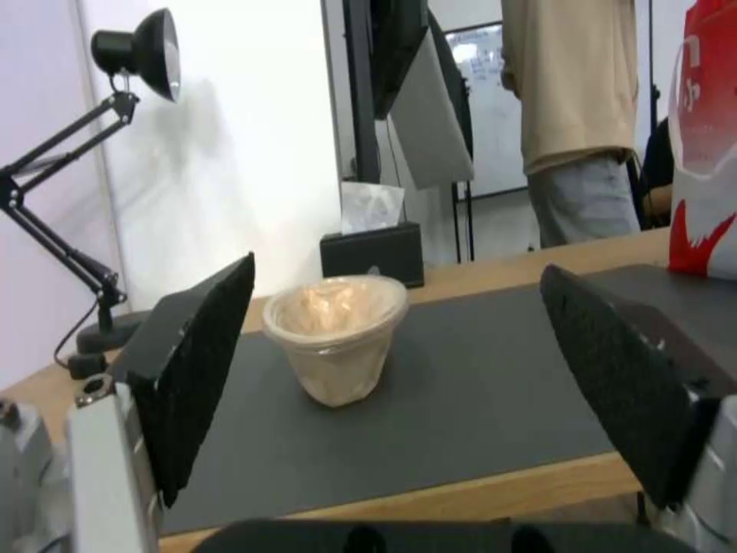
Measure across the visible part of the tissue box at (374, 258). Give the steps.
Real size: about 19.6 cm
Opposite edges: (322, 263), (421, 254)
Apparent size = sqrt((421 - 322)^2 + (263 - 254)^2) = 99 px
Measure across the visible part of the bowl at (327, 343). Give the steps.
Real size: about 10.7 cm
Opposite edges: (287, 356), (400, 322)
Apparent size = sqrt((400 - 287)^2 + (356 - 322)^2) = 118 px
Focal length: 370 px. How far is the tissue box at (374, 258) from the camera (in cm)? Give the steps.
Depth = focal length * real size / apparent size = 370 * 19.6 / 99 = 73.3 cm
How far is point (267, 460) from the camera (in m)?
0.311
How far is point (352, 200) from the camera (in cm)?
76.5
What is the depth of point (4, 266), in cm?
84.3
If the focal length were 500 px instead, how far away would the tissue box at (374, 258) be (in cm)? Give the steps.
Depth = focal length * real size / apparent size = 500 * 19.6 / 99 = 99.0 cm
